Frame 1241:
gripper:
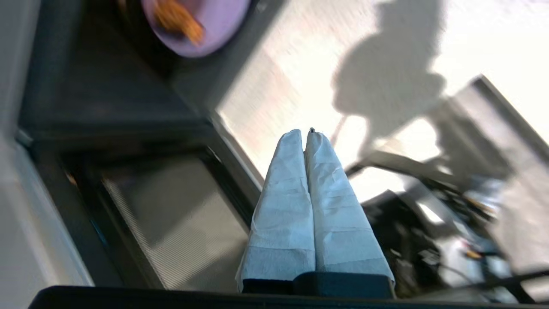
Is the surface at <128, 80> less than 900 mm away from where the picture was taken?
yes

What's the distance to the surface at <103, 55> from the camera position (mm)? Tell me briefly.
The depth is 418 mm.

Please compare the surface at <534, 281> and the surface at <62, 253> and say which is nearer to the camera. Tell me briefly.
The closer one is the surface at <62, 253>.

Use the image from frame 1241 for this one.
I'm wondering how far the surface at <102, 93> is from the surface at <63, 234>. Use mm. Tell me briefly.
Around 204 mm.

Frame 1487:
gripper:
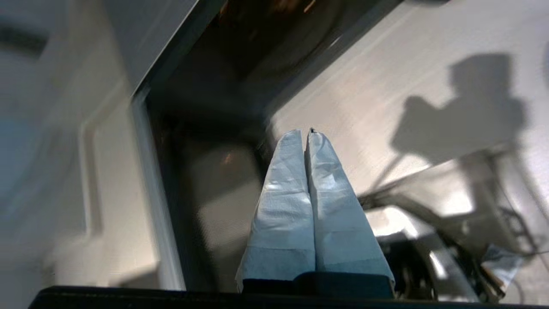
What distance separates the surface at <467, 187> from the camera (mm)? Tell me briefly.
Depth: 368 mm.

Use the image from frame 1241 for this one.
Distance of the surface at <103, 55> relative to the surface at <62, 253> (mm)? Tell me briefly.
Roughly 309 mm in a straight line.

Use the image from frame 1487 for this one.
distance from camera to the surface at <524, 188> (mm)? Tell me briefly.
It's roughly 333 mm from the lens.

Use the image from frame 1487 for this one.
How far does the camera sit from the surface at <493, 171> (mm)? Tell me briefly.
Its depth is about 350 mm.

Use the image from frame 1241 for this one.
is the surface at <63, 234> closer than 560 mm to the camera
yes

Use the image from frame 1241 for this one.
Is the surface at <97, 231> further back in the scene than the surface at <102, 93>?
no

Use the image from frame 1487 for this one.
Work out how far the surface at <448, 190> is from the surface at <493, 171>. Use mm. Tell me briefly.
approx 57 mm

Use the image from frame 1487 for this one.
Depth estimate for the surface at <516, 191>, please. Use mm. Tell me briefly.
337 mm.

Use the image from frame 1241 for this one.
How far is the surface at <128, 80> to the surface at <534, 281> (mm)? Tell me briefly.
Just about 612 mm.

